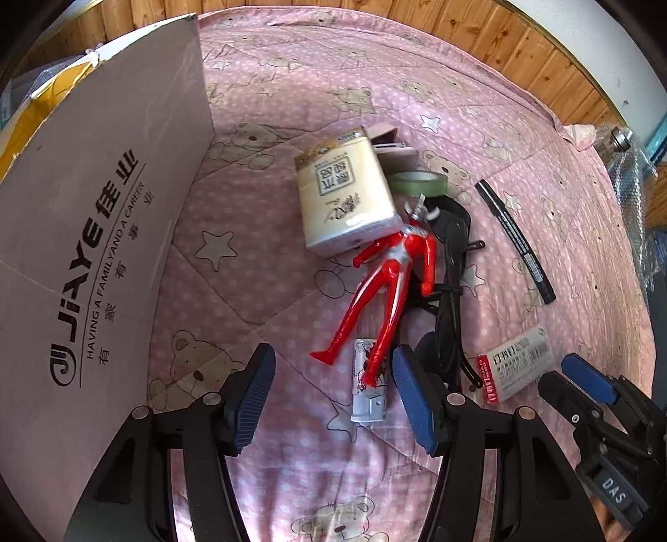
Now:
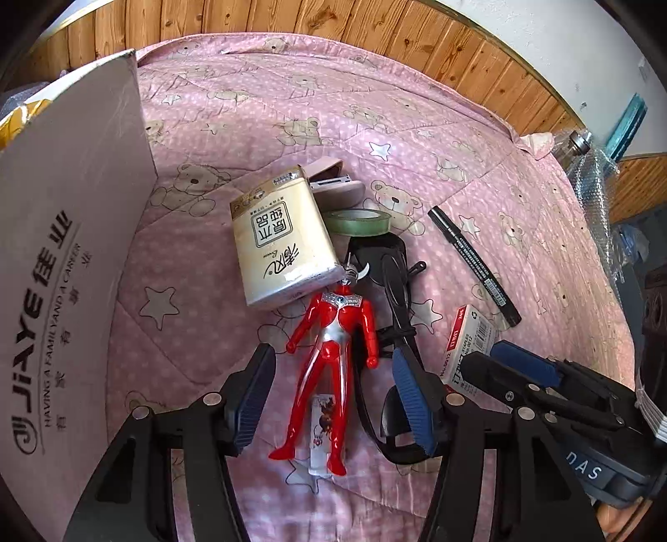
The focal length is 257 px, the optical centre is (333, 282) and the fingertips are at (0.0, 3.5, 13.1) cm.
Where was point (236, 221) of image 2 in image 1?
[300, 173]
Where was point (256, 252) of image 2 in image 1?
[319, 199]
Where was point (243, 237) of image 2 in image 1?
[306, 187]
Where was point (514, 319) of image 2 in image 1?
[549, 297]
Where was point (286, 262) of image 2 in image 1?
[347, 209]
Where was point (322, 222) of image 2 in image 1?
[383, 177]
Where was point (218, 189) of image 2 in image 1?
[277, 146]
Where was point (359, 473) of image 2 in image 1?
[396, 425]
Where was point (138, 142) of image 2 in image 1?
[200, 98]
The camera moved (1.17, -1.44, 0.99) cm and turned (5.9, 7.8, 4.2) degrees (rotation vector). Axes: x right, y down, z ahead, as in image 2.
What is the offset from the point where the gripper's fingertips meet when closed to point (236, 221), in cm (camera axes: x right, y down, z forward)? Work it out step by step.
In image 1: (300, 173)
Lens distortion: too large to triangulate
Depth by eye ~ 14.8 cm
Right of the camera ~ -6.0 cm
Down from the camera ~ -3.8 cm
Offset = (right, down, depth) - fingertips = (-6.0, -3.8, 14.8) - (0.0, 3.5, 13.1) = (-6.0, -7.3, 1.7) cm
Between the fingers? no
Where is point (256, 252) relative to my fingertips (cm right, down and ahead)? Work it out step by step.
In image 1: (319, 199)
Lens distortion: too large to triangulate
Depth by eye ~ 13.6 cm
Right of the camera ~ -4.3 cm
Down from the camera ~ -1.7 cm
Offset = (right, down, depth) - fingertips = (-4.3, -1.7, 13.6) - (0.0, 3.5, 13.1) = (-4.3, -5.2, 0.5) cm
Between the fingers? no
